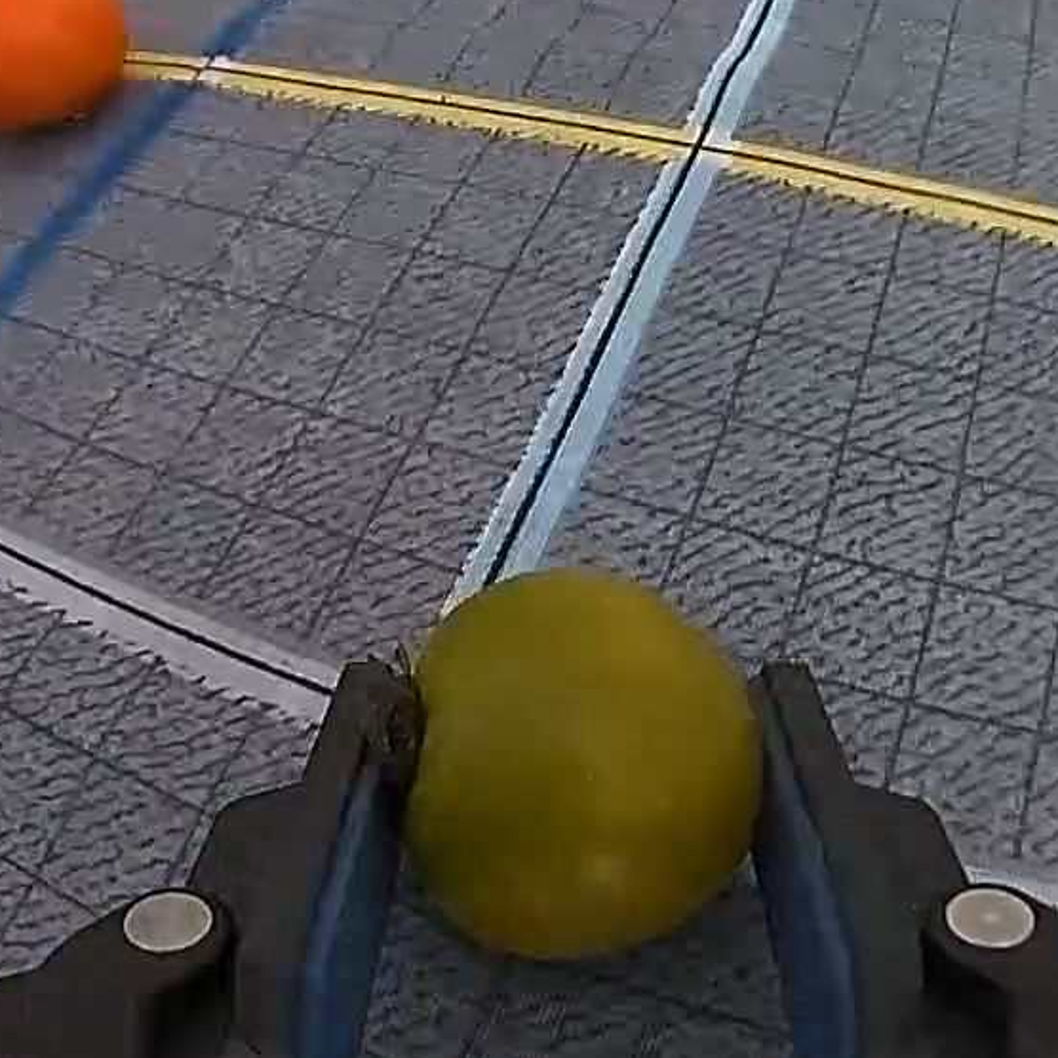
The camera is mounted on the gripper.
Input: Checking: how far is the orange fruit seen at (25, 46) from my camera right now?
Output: 19.8 cm
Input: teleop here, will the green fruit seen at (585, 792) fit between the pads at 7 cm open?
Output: yes
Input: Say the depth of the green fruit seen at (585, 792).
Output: 9.5 cm
